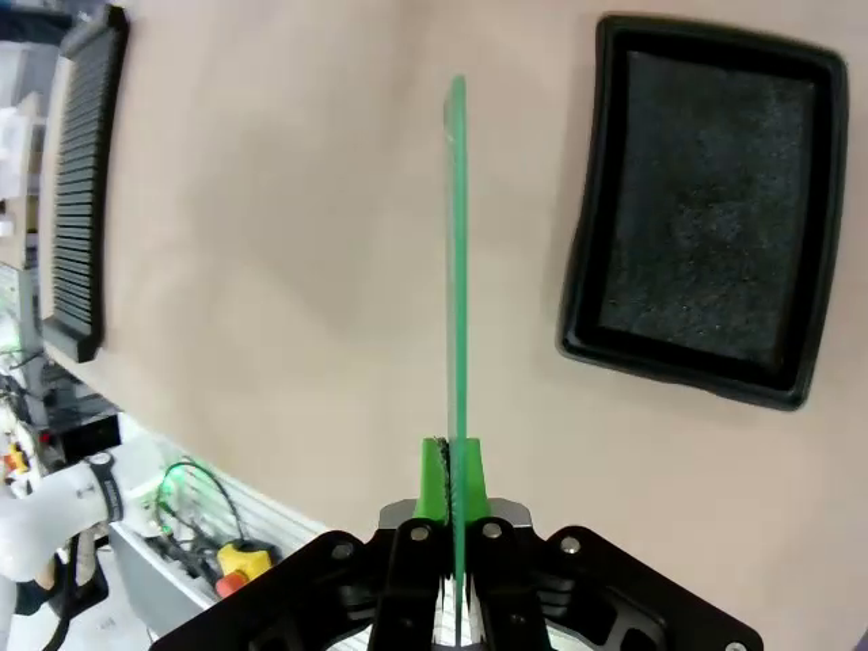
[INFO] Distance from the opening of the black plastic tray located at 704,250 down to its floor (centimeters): 1.9
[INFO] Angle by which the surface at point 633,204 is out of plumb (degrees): 89
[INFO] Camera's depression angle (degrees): 61
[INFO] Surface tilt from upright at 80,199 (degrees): 89
